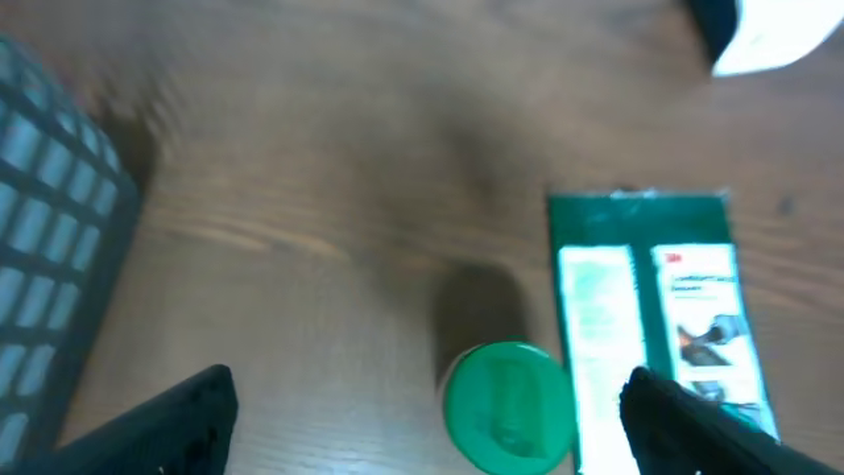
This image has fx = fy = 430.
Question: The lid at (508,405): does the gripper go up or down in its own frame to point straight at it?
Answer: Down.

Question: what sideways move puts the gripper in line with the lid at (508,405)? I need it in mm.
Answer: Right 41mm.

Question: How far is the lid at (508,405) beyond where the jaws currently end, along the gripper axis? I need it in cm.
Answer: 8.1cm.

